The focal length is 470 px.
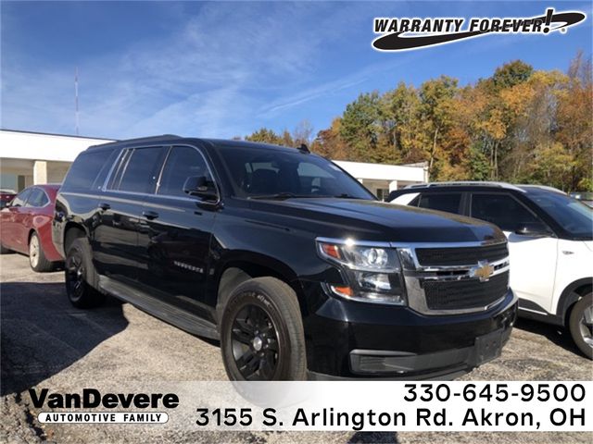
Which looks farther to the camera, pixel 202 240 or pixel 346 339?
pixel 202 240

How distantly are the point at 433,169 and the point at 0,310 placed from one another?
171ft

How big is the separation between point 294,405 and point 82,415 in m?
1.46

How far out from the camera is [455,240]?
3090 millimetres

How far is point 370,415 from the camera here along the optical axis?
3.31 metres

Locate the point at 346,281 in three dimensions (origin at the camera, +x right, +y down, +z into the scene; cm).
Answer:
(30, 36, 280)

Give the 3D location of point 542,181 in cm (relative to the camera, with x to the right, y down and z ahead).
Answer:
(2189, -359, 4172)

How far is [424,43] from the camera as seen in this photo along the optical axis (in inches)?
492

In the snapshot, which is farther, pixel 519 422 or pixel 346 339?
pixel 519 422

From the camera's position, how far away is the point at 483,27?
11.2 meters

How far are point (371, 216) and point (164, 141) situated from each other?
102 inches

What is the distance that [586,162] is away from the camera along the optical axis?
38531 mm

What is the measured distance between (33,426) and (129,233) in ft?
6.90

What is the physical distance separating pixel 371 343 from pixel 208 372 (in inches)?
70.6

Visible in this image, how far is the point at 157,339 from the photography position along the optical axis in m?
4.79

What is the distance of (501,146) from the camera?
48.8 meters

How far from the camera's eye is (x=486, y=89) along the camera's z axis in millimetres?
53219

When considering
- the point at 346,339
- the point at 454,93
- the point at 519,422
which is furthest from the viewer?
the point at 454,93

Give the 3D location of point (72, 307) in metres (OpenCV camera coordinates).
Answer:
(-2.84, 1.09, 5.95)

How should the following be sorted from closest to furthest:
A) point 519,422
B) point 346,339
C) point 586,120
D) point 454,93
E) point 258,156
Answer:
point 346,339 → point 519,422 → point 258,156 → point 586,120 → point 454,93

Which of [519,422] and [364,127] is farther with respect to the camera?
[364,127]

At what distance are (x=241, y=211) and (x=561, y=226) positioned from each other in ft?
12.0

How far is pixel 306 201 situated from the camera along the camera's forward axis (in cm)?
379
